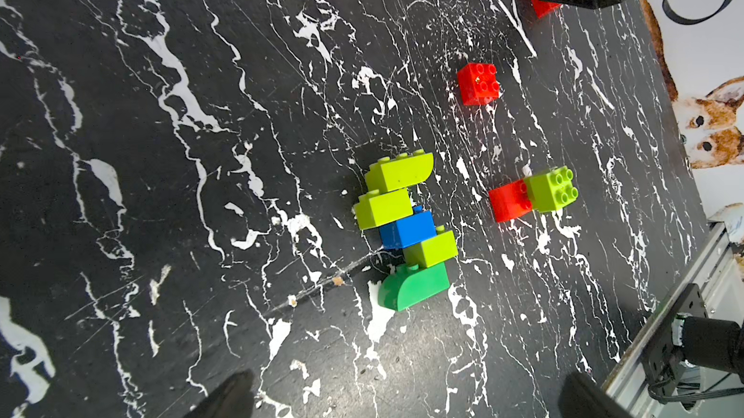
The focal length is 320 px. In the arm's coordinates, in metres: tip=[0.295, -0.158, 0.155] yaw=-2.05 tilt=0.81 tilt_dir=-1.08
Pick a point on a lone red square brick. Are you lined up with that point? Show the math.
Lone red square brick: at (478, 82)
Where the gripper would land if it went straight down: (302, 324)
Gap right in the image ≈ 0.143 m
Gap up in the image ≈ 0.193 m
Image right, in the arm's axes = (cos(yaw), sin(yaw)) = (cos(-2.05), sin(-2.05)) = (-0.461, -0.887)
Image up, in the arm's axes = (-sin(yaw), cos(yaw)) = (0.887, -0.461)
Move = gap right × image right + gap up × image up = 0.143 × (-0.461, -0.887) + 0.193 × (0.887, -0.461) = (0.105, -0.216) m
New position = tip + move = (0.295, -0.158) + (0.105, -0.216) = (0.400, -0.374) m
Distance to move = √(0.105² + (-0.216)²) = 0.240 m
Lined up (within 0.02 m)? 0.240 ≥ 0.02, so no
